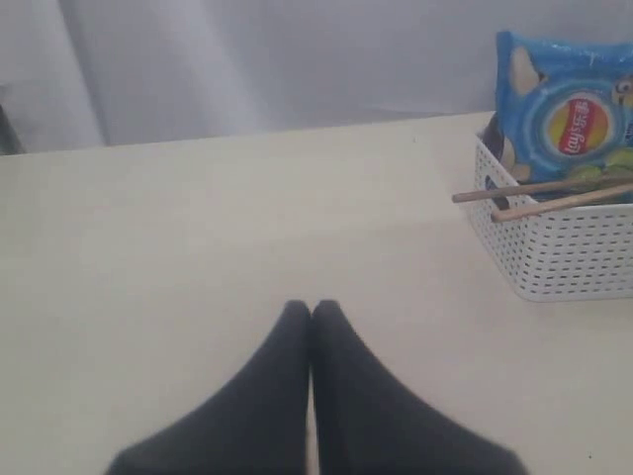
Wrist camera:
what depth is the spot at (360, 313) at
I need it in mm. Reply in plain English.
In camera coordinates, the spot at (360, 313) has a depth of 383 mm.
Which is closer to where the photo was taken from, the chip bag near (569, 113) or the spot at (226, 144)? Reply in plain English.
Of the two, the chip bag near (569, 113) and the spot at (226, 144), the one nearest the camera is the chip bag near (569, 113).
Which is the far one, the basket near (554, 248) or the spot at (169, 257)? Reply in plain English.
Comparing how far the basket near (554, 248) and the spot at (169, 257) are from the camera, the farther is the spot at (169, 257).
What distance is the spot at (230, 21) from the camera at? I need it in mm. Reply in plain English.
The z-distance from the camera to the spot at (230, 21) is 690 mm.
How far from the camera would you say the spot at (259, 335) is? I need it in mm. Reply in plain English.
The z-distance from the camera to the spot at (259, 335) is 368 mm.
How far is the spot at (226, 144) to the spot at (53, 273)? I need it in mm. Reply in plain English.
The real-world distance between the spot at (226, 144) and the spot at (53, 273) is approximately 279 mm.
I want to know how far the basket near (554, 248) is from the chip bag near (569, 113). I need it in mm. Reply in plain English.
The distance separating the basket near (554, 248) and the chip bag near (569, 113) is roughly 103 mm.
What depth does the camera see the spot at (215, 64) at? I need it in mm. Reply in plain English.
In this image, the depth of the spot at (215, 64) is roughly 713 mm.
